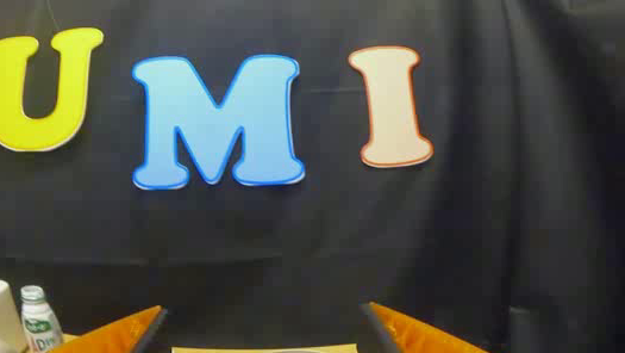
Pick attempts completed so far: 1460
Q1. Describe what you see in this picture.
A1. Large colorful cutout letters hang on a black cloth backdrop, with a small white bottle at the lower left and two orange gripper fingers at the bottom edge.

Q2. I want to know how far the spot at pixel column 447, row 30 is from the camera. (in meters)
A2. 0.828 metres

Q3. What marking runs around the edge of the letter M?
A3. A darker blue outline

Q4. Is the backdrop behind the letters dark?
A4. Yes, it's black.

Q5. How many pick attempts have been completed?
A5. 1460 pick attempts

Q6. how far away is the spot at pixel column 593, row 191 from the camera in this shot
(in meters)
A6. 0.665 metres

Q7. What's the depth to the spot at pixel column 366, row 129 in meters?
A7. 0.807 metres

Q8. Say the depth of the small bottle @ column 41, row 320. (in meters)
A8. 0.438 metres

